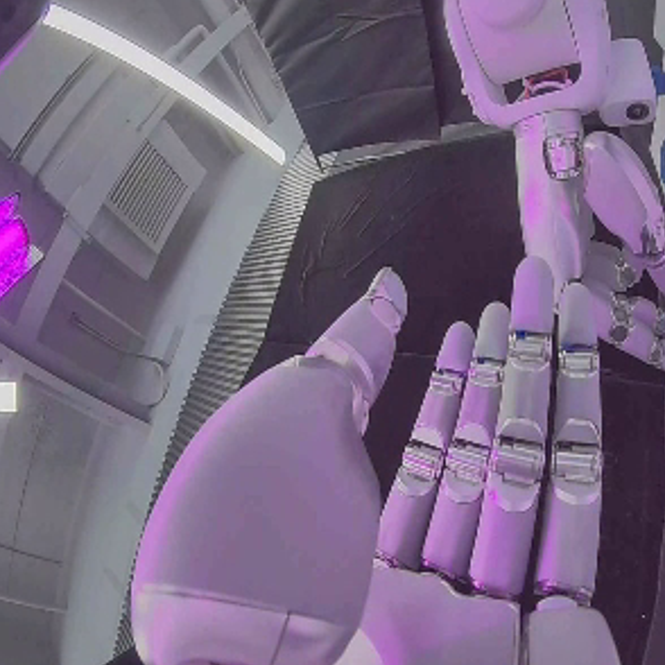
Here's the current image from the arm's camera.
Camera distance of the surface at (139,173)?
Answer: ~1.65 m
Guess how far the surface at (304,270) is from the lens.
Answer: ~1.30 m
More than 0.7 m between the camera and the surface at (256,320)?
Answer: yes
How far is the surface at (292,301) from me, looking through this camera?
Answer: ~1.26 m
